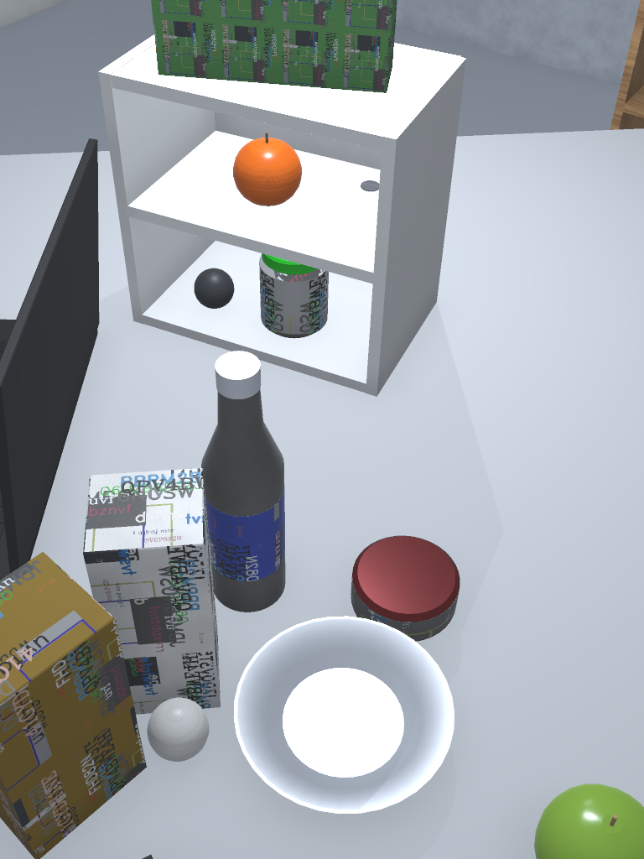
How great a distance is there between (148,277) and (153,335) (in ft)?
0.199

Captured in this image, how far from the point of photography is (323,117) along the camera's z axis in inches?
32.17

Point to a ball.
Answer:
(178,729)

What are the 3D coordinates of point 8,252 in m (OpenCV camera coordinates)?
(-0.366, -0.206, 1.151)

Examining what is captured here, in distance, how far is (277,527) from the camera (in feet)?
2.415

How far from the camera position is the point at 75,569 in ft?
2.675

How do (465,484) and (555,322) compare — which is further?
(555,322)

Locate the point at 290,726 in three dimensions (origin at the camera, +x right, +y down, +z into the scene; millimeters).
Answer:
(-23, 214, 710)

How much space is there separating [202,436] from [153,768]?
1.100ft

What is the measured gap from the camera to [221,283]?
103.1cm

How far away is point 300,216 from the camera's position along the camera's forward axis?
0.951 meters

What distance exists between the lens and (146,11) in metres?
4.167

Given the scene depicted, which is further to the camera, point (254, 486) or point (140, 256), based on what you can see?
point (140, 256)

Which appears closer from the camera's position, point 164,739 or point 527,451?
point 164,739

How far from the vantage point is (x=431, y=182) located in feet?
3.037

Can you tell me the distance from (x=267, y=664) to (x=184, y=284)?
0.503 m

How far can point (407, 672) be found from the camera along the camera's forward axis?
2.412 feet

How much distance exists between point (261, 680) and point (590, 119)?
10.599ft
